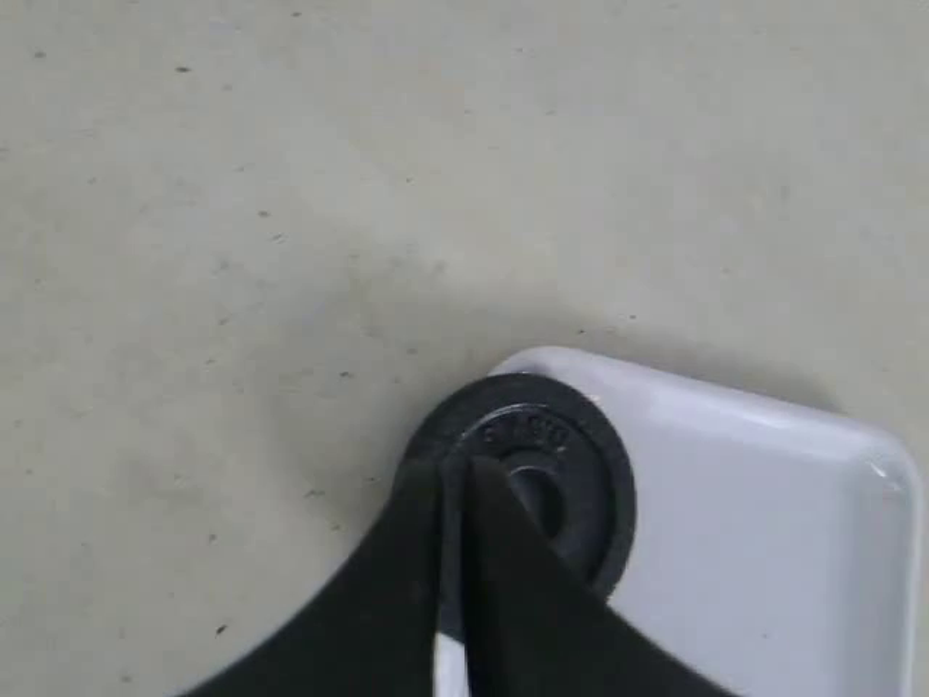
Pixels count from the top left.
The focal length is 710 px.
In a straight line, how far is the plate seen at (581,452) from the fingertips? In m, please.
around 0.142 m
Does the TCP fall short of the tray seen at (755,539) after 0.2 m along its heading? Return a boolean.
false
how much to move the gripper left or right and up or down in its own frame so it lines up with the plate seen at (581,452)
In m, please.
0.044 m to the right; 0.062 m down
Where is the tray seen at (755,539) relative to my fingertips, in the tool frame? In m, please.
0.120 m to the right; 0.113 m down; 0.137 m forward
